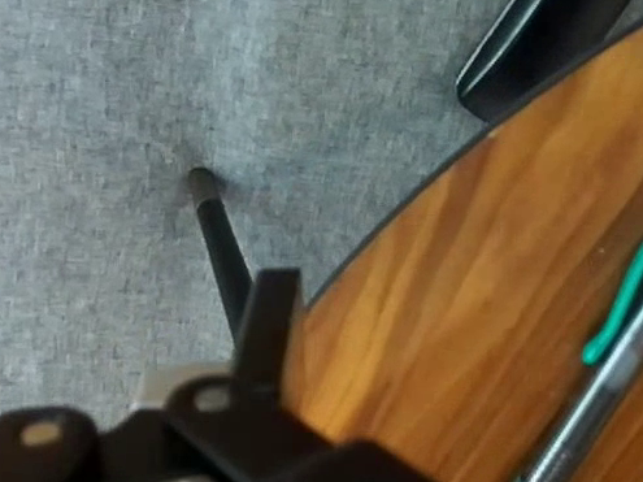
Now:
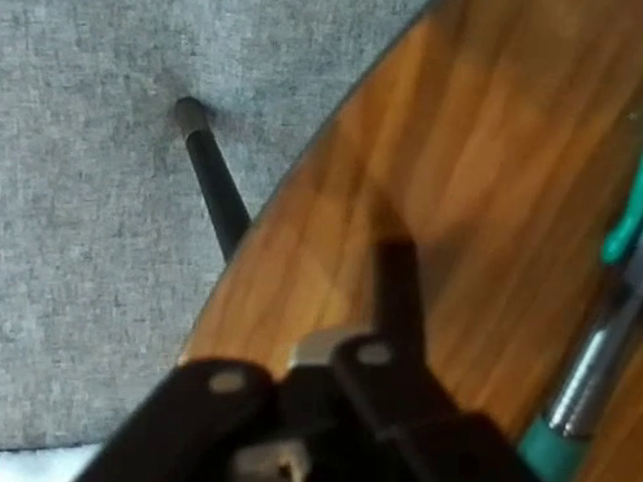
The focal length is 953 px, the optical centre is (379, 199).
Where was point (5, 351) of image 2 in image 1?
[4, 394]
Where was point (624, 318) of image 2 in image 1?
[594, 408]
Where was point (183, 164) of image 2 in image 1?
[191, 229]
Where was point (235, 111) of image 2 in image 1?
[245, 183]
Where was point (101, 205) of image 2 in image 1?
[111, 262]
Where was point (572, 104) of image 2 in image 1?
[556, 239]
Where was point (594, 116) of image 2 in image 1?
[572, 248]
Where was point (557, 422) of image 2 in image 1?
out of view
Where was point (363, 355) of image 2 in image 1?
on the gripper
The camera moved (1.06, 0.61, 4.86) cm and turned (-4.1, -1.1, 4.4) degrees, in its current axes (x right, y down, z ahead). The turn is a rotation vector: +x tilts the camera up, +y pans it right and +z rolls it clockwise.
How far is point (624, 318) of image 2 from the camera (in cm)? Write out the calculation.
Match in image 1: (594, 408)
Lens distortion: small
With the camera's turn undone = (594, 408) rotated by (4.1, 1.1, -4.4) degrees = (623, 321)
Parallax in y = 321 − 318 = 3 px, too small to triangulate
Estimated depth ≈ 16.9 cm
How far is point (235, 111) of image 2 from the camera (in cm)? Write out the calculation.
Match in image 1: (245, 183)
Lens distortion: small
With the camera's turn undone = (245, 183) rotated by (4.1, 1.1, -4.4) degrees = (260, 124)
Parallax in x = 260 − 235 = 25 px
Pixels from centre = 260 − 379 = -119 px
Depth = (focal length × move right − pixels from centre × move ahead) / parallax = (953 × 1.06 − (-119) × 4.86) / 25 = (1010.18 − (-578.34)) / 25 = 1588.52 / 25 = 63.5 cm
